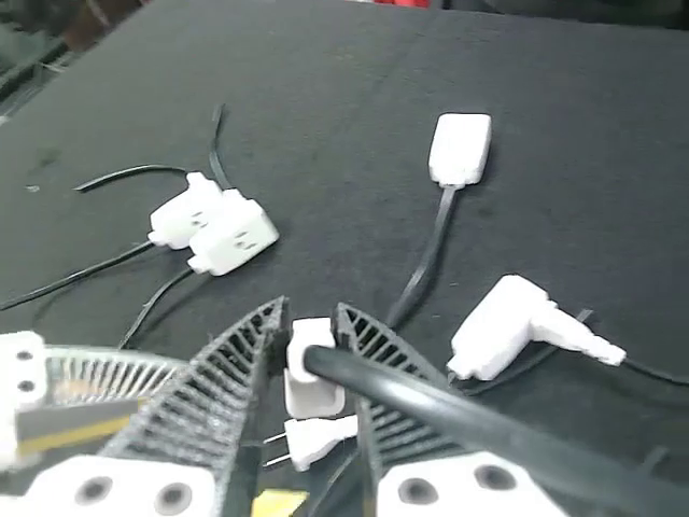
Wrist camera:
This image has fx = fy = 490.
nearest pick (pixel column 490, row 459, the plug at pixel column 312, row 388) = pixel column 490, row 459
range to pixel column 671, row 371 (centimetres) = 22.5
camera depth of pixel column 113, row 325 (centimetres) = 33.9
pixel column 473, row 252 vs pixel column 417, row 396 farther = pixel column 473, row 252
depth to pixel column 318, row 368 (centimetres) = 10.7
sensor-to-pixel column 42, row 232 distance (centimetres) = 42.2
